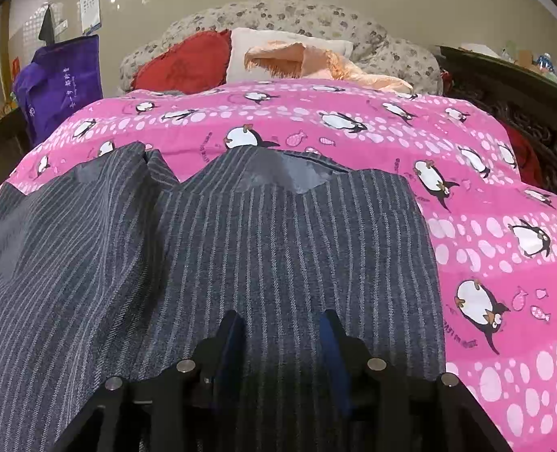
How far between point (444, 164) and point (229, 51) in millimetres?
796

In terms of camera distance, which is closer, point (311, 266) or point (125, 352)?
point (125, 352)

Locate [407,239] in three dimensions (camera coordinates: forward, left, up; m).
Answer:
(0.129, -0.074, -0.006)

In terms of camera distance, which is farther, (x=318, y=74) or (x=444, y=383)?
(x=318, y=74)

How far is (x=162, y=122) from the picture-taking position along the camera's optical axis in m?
0.256

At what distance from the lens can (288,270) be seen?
127 millimetres

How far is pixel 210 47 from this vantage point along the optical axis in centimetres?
68.5

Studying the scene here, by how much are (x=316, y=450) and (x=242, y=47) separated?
90.4 cm

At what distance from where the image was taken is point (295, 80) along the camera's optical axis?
16.68 inches

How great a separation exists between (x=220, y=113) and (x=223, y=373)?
25.9 centimetres

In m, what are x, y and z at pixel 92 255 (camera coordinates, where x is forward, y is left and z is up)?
(0.127, 0.119, -0.015)

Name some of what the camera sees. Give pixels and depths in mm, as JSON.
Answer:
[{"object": "grey pinstriped garment", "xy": [274, 244], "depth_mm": 136}, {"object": "pink penguin-print blanket", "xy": [476, 195], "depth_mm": 202}, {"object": "peach fringed cloth", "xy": [314, 62], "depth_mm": 564}]

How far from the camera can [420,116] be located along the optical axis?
295 mm

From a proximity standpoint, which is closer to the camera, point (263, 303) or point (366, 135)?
point (263, 303)

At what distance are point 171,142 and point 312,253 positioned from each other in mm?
198

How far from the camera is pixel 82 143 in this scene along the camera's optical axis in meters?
0.270

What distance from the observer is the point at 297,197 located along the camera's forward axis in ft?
0.527

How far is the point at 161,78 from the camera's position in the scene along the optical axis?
2.273 feet
